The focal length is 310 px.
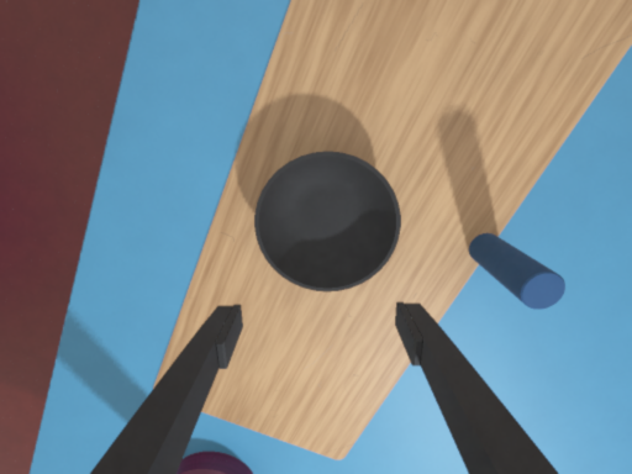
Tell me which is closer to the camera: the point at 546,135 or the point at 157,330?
the point at 546,135

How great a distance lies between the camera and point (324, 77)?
20.5 centimetres

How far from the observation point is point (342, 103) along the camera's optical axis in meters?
0.210

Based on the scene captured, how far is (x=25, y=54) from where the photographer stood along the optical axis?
2.918 ft

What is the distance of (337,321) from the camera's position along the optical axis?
0.266 metres

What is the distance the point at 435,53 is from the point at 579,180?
5.49 inches

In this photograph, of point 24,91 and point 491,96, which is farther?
point 24,91

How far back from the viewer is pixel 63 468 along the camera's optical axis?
1.115ft

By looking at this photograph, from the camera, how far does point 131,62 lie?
0.207 m

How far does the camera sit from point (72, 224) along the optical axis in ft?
3.460

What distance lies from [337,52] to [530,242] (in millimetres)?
200

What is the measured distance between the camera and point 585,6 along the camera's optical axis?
0.188 meters

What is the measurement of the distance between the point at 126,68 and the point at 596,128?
322mm

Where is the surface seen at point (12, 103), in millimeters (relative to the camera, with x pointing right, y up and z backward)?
(-915, 404, -933)

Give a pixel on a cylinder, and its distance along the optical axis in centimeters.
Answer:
(517, 272), 18.2 centimeters

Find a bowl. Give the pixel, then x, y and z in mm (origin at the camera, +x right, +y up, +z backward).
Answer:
(327, 221), at (9, 12, -233)

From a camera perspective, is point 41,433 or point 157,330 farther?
point 41,433

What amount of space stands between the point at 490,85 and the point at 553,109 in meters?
0.046

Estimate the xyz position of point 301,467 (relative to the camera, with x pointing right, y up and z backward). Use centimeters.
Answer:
(-1.5, -24.4, -32.8)
